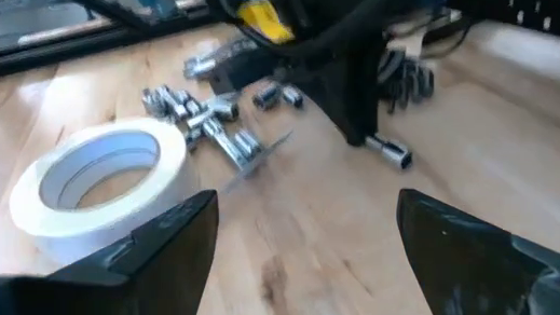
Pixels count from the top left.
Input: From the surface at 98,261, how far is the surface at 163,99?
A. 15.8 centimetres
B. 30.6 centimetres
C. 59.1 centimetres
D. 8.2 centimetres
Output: B. 30.6 centimetres
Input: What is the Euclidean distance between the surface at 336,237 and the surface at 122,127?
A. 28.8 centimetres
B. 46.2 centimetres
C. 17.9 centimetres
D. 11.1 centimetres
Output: C. 17.9 centimetres
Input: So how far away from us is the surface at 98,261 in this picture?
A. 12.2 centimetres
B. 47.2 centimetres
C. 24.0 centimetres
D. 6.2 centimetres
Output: D. 6.2 centimetres
